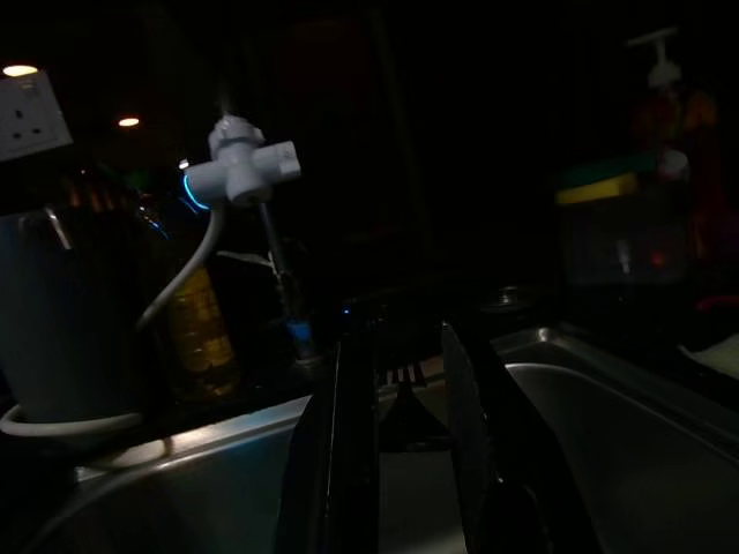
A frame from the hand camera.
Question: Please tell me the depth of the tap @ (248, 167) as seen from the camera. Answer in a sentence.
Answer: It's 13.2 inches away.

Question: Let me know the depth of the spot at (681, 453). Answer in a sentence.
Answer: That's 12.2 inches.

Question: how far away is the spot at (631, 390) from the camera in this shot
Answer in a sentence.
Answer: The camera is 14.3 inches from the spot at (631, 390).

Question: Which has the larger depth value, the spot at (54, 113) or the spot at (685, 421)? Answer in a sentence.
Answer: The spot at (54, 113) is the farther one.

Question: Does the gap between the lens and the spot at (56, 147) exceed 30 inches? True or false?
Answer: False.

